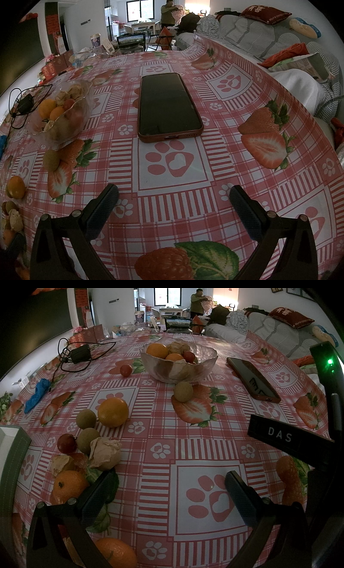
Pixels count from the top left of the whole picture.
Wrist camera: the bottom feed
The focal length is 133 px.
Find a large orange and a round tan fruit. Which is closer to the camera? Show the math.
Large orange: pixel (113, 412), depth ~ 12.3 cm
Round tan fruit: pixel (183, 391), depth ~ 15.4 cm
Comparison: 12.3 < 15.4
Closer to the camera: large orange
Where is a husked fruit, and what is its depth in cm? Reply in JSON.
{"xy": [105, 454], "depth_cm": 10.0}
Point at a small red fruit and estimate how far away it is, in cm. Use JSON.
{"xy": [126, 370], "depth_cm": 20.0}
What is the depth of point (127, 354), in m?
0.281
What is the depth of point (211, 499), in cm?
9.8
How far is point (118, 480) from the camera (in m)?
0.108
